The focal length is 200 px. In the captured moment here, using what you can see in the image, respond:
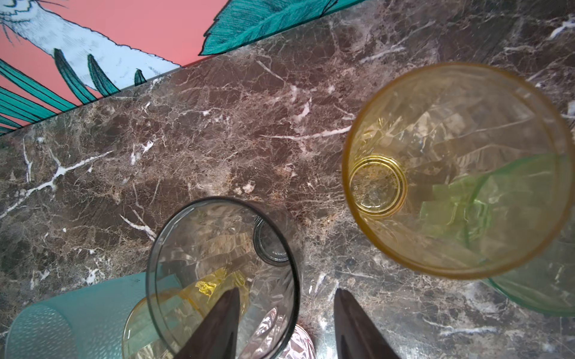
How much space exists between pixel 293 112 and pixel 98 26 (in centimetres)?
23.1

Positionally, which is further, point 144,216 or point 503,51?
point 144,216

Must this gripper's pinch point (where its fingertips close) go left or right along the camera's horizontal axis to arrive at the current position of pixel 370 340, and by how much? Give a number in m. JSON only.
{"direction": "right", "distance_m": 0.027}

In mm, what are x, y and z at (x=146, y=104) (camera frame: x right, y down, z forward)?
(-196, -106, 285)

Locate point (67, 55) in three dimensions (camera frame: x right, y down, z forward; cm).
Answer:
(-26.4, -14.7, 24.6)

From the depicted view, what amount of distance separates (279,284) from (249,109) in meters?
0.20

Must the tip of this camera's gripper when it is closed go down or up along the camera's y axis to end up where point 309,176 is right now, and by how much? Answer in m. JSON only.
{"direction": "up", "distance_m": 0.059}

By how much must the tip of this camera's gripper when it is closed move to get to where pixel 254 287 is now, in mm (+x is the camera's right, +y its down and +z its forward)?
(-36, 62, 141)

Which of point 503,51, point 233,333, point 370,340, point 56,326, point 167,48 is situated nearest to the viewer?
point 370,340

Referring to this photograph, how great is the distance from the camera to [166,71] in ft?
0.96

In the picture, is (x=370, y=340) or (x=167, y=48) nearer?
(x=370, y=340)

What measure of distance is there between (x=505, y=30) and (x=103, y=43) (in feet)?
1.44

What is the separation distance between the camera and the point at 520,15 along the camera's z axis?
199mm

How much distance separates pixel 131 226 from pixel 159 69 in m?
0.21

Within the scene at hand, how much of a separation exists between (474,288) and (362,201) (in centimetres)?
12.8

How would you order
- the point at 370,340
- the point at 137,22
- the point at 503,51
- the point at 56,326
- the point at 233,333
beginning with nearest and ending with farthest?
the point at 370,340 → the point at 233,333 → the point at 56,326 → the point at 503,51 → the point at 137,22

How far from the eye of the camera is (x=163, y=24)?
0.23 metres

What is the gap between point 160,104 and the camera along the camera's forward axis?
28.1cm

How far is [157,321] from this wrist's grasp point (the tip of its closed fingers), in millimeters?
70

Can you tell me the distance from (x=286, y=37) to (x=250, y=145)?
132mm

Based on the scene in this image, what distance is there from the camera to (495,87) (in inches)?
3.19

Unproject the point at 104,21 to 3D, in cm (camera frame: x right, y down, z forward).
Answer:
(-19.5, -16.5, 21.8)

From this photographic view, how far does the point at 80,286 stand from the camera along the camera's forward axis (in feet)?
0.95

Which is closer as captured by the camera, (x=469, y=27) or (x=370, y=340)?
(x=370, y=340)

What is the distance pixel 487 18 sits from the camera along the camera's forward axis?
0.671 ft

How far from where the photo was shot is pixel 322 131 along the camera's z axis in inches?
9.17

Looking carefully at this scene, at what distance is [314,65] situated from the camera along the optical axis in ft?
0.79
